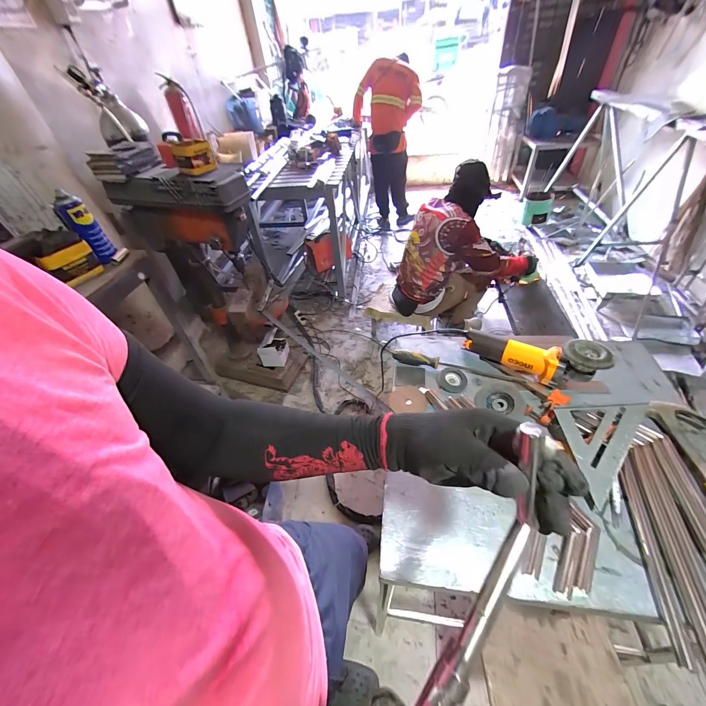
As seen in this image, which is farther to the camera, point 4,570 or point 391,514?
point 391,514

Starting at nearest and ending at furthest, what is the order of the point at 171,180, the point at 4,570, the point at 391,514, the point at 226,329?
the point at 4,570 < the point at 391,514 < the point at 171,180 < the point at 226,329

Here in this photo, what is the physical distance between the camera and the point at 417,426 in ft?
1.068

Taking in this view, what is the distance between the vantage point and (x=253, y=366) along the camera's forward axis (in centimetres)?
198.4

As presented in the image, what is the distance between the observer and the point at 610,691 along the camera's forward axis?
65.3 cm

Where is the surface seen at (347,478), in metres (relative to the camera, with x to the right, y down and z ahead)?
(-0.028, 0.609, 1.506)

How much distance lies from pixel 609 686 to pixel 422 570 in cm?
60.8

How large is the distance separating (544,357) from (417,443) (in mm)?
522

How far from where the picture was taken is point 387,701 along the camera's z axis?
9.75 inches

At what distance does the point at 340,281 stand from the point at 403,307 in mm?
808

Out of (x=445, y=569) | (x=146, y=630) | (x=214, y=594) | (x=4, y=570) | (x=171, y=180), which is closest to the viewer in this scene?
(x=4, y=570)

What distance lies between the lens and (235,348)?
2.085 m

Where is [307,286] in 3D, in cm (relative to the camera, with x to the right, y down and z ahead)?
(-36.6, -52.8, 247.1)

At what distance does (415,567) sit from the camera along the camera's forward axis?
1.570 ft

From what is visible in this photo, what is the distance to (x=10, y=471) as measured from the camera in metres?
0.152

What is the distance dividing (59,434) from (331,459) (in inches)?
9.68

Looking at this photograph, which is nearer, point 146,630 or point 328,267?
point 146,630

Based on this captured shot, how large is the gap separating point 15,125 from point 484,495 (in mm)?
2090

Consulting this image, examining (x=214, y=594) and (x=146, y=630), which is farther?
(x=214, y=594)

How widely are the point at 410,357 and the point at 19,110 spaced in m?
1.856

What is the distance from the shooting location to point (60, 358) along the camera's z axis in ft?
0.663

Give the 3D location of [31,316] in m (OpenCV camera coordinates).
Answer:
(-0.204, -0.023, 0.196)

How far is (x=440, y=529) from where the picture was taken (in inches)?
20.21
